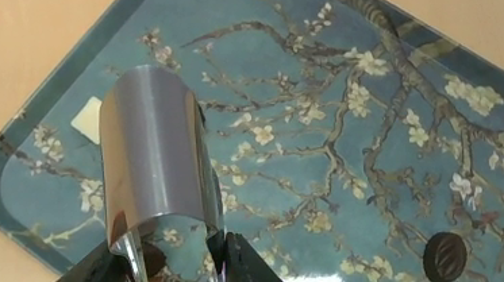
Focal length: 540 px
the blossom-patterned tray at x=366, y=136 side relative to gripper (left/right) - Right
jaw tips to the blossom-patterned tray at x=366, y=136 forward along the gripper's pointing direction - 19 cm
